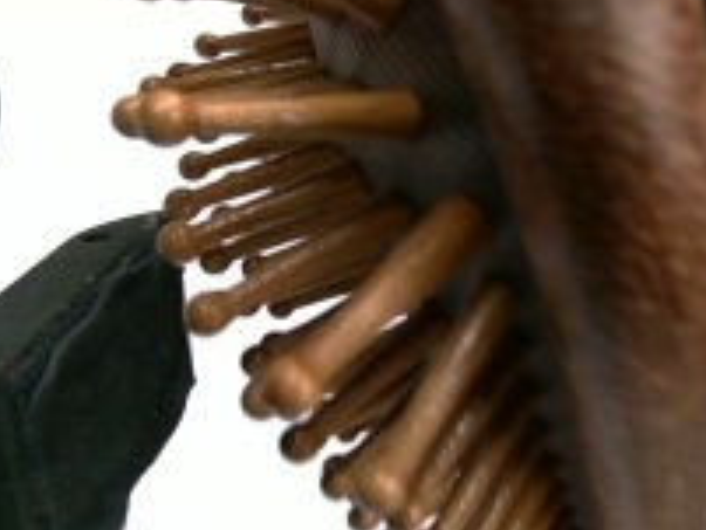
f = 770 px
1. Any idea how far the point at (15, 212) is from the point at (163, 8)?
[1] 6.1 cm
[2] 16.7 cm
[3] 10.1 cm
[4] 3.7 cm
2
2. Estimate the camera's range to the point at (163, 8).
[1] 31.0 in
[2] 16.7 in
2
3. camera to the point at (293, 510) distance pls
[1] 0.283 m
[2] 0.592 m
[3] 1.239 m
1
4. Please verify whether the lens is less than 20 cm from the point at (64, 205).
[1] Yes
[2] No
2
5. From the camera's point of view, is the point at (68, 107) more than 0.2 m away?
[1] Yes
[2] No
1
